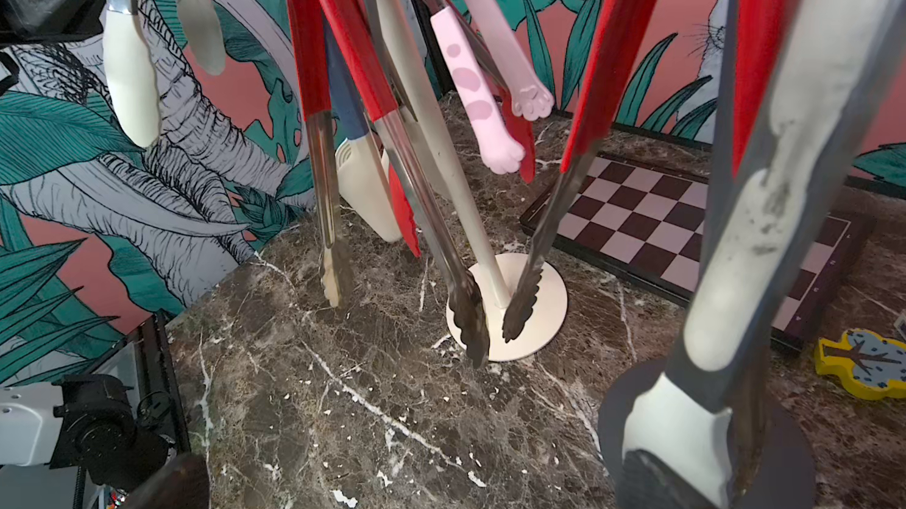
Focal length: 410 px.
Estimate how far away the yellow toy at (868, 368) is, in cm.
31.5
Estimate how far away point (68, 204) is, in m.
0.621
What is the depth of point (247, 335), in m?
0.621
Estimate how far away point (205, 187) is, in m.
0.723
